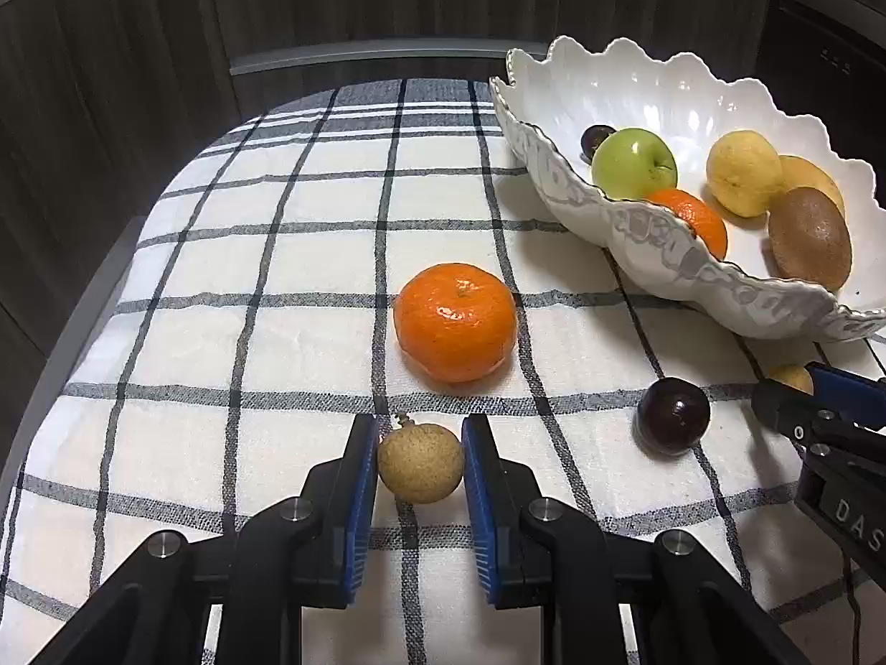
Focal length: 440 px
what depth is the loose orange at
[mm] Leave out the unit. 151
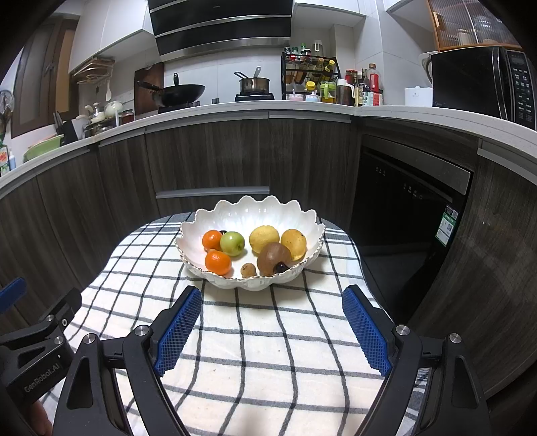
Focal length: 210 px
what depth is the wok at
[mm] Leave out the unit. 850
